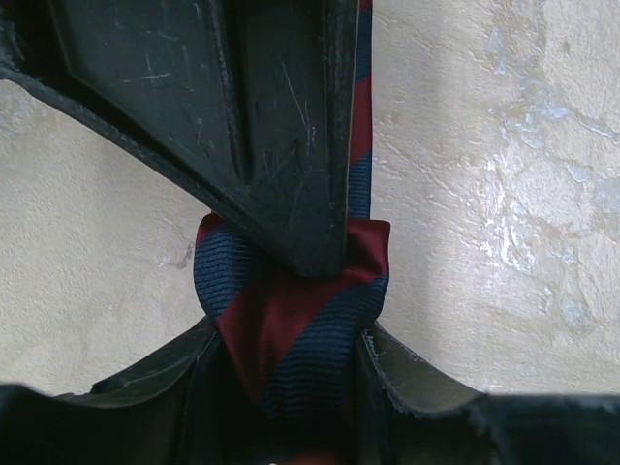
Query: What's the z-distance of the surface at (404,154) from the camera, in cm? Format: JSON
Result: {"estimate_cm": 16.5}
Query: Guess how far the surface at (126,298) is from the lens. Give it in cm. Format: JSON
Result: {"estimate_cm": 16.7}
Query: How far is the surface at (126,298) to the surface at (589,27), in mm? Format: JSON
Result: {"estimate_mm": 214}
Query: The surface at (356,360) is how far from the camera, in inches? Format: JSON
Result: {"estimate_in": 3.8}
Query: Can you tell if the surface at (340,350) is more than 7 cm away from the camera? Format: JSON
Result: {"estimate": true}
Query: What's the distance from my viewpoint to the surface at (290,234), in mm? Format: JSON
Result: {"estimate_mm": 101}
